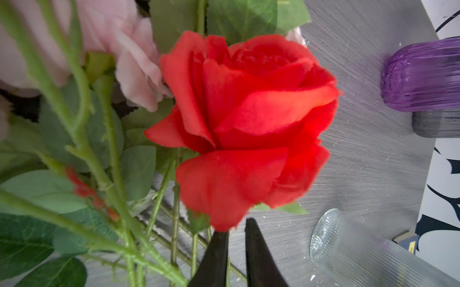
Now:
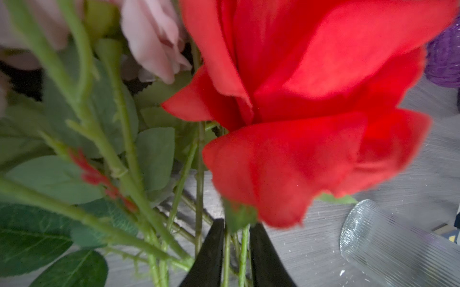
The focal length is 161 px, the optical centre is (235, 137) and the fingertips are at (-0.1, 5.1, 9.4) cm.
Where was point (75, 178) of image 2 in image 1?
[61, 189]
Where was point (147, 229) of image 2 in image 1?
[126, 236]
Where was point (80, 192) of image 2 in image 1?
[65, 202]
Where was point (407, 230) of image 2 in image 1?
[365, 237]
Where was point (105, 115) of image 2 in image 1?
[94, 135]
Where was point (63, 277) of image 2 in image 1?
[43, 282]
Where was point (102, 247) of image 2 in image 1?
[82, 254]
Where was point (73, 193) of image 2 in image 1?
[59, 203]
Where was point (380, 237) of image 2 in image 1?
[346, 244]
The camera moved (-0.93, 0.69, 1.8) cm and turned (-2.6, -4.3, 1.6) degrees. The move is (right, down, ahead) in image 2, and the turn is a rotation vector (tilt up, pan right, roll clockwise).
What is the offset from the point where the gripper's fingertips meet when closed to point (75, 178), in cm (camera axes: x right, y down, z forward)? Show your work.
In image 1: (61, 189)
Lens distortion: small
With the camera's turn undone = (61, 189) rotated by (2.6, 4.3, -1.6) degrees = (89, 182)
Parallax in x = 89 - 75 = 14 px
Pixels from centre = 89 - 235 = -146 px
Depth = (focal length * move right - pixels from centre * move ahead) / parallax = (161 * (-0.93) - (-146) * 1.8) / 14 = (-149.73 - (-262.8)) / 14 = 113.07 / 14 = 8.1 cm
Right of the camera: about -8.1 cm
Down from the camera: about 1.9 cm
From the fingertips = (right, down, depth) - fingertips = (-8.1, 1.9, 8.1) - (-0.1, 5.1, 9.4) = (-8.0, -3.2, -1.3) cm
If I closed now, would that point be between the fingertips? no
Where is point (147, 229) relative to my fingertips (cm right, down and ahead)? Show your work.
In image 1: (126, 236)
Lens distortion: small
With the camera's turn undone = (126, 236) rotated by (2.6, 4.3, -1.6) degrees = (148, 225)
Parallax in y = 225 - 229 = -4 px, too small to triangulate
Estimated depth: about 8.8 cm
Right of the camera: about -4.9 cm
Down from the camera: about 4.7 cm
From the fingertips = (right, down, depth) - fingertips = (-4.9, 4.7, 8.8) - (-0.1, 5.1, 9.4) = (-4.8, -0.4, -0.6) cm
If I closed now, would that point be between the fingertips? maybe
